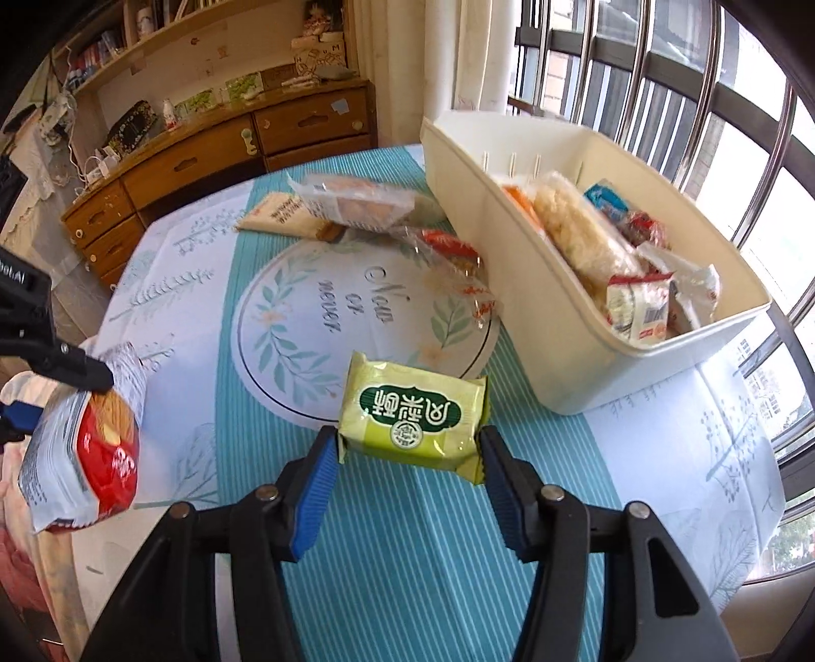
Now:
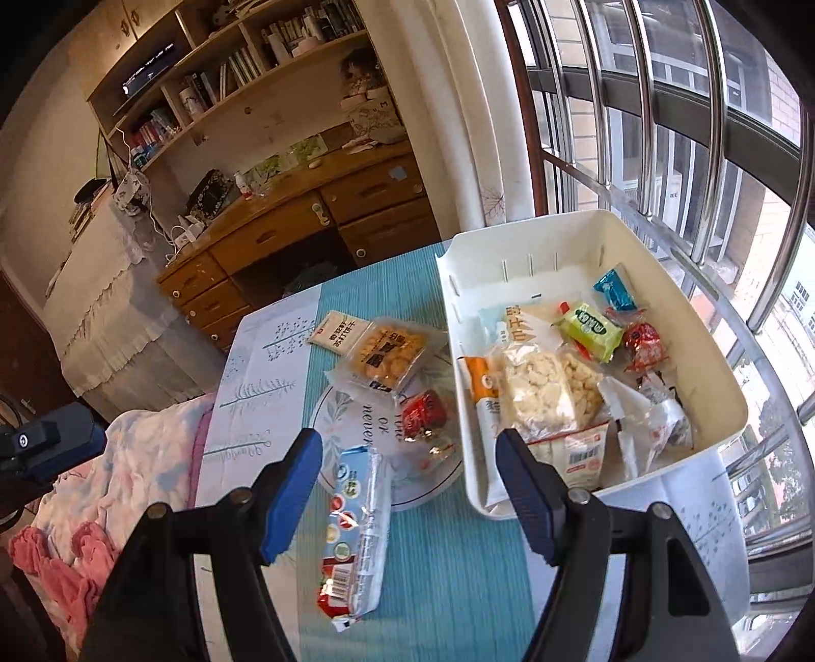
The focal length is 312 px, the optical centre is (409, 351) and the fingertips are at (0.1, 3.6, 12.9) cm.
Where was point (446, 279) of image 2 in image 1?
[442, 142]
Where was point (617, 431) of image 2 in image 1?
[675, 293]
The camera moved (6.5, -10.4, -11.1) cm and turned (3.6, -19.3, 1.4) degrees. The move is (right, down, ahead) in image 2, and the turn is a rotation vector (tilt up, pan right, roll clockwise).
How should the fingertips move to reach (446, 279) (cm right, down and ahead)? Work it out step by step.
Same point in image 1: (442, 142)
Lens distortion: too large to triangulate
Depth by eye ≈ 35.7 cm
Right of the camera ≈ 4.4 cm
Down from the camera ≈ -8.4 cm
From the fingertips = (right, down, depth) − fingertips = (4.4, -8.4, 35.7) − (0.1, 3.6, 12.9) = (4.3, -12.0, 22.8) cm
Between the fingers? no
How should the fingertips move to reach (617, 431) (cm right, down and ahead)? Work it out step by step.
Same point in image 1: (675, 293)
Lens distortion: too large to triangulate
Depth by eye ≈ 20.2 cm
Right of the camera ≈ 16.6 cm
Down from the camera ≈ 6.4 cm
From the fingertips = (right, down, depth) − fingertips = (16.6, 6.4, 20.2) − (0.1, 3.6, 12.9) = (16.5, 2.8, 7.3) cm
Between the fingers? no
